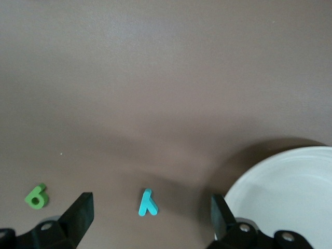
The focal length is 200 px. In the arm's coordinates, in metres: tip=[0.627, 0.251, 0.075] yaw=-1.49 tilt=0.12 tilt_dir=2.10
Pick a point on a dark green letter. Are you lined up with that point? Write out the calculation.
Dark green letter: pixel (36, 196)
Where the gripper would land: (164, 164)
Offset right in the picture ≈ -0.166 m
Offset up in the picture ≈ -0.047 m
Picture right, in the arm's axes = (cos(yaw), sin(yaw)) = (cos(-1.49), sin(-1.49)) = (0.081, -0.997)
Picture up, in the arm's axes = (-sin(yaw), cos(yaw)) = (0.997, 0.081)
Move = offset right * picture right + offset up * picture up = -0.166 * (0.081, -0.997) + (-0.047) * (0.997, 0.081) = (-0.060, 0.162) m
Goal = tip + move = (0.627, 0.251) + (-0.060, 0.162) = (0.567, 0.413) m
Length of the move = sqrt((-0.060)^2 + 0.162^2) = 0.173 m
Lined up (within 0.02 m)? 0.173 >= 0.02, so no
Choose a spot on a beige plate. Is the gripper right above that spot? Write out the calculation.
Beige plate: pixel (290, 196)
Where the gripper would land: (164, 164)
Offset right in the picture ≈ 0.146 m
Offset up in the picture ≈ -0.034 m
Picture right, in the arm's axes = (cos(yaw), sin(yaw)) = (cos(-1.49), sin(-1.49)) = (0.081, -0.997)
Picture up, in the arm's axes = (-sin(yaw), cos(yaw)) = (0.997, 0.081)
Move = offset right * picture right + offset up * picture up = 0.146 * (0.081, -0.997) + (-0.034) * (0.997, 0.081) = (-0.022, -0.148) m
Goal = tip + move = (0.627, 0.251) + (-0.022, -0.148) = (0.605, 0.103) m
Length of the move = sqrt((-0.022)^2 + (-0.148)^2) = 0.150 m
Lined up (within 0.02 m)? 0.150 >= 0.02, so no
